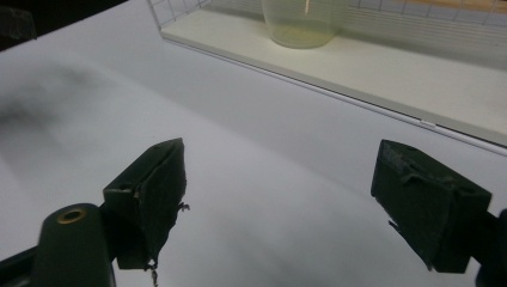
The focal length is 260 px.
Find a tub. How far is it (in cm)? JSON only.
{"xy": [301, 24], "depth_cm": 25.1}
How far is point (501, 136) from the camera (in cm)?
17.0
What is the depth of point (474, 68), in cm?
21.8
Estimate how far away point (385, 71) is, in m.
0.231
